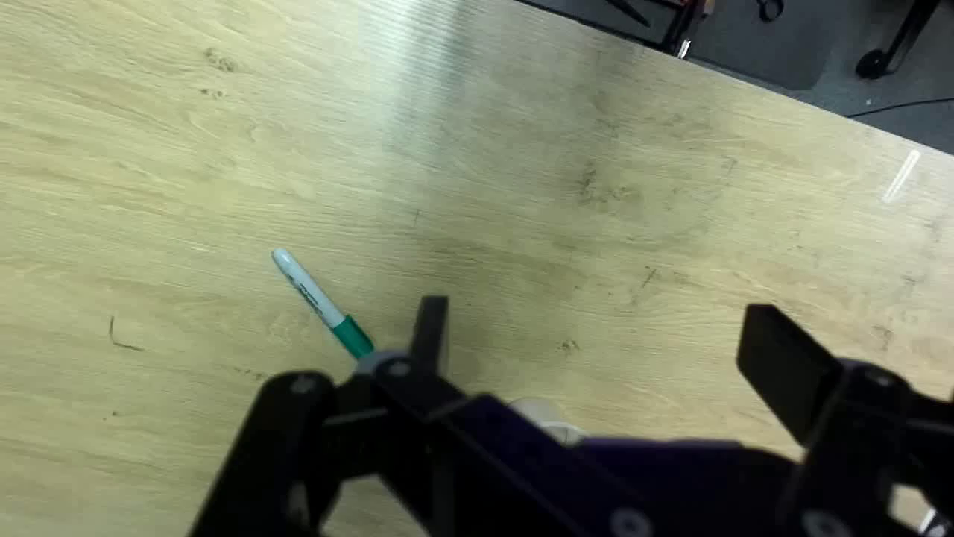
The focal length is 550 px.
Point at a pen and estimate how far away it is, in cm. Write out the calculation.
Location: (319, 302)
Opposite edges: (275, 249), (367, 355)
Size in the image = sqrt((367 - 275)^2 + (355 - 249)^2) = 140 px
Real size: about 13.0 cm
Distance from the camera = focal length * real size / size in the image = 550 * 13.0 / 140 = 51.1 cm
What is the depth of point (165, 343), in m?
0.510
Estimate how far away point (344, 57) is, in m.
0.465
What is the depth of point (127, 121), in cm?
45.7
